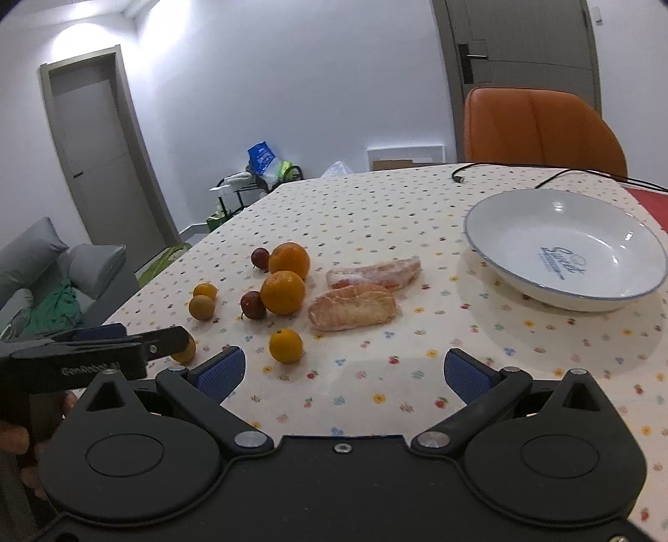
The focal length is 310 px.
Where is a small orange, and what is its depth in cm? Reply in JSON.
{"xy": [288, 257], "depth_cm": 29.5}
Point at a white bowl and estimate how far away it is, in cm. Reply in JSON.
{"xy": [571, 251], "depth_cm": 25.0}
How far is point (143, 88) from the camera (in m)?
1.942
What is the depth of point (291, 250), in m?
0.297
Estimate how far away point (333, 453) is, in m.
0.053
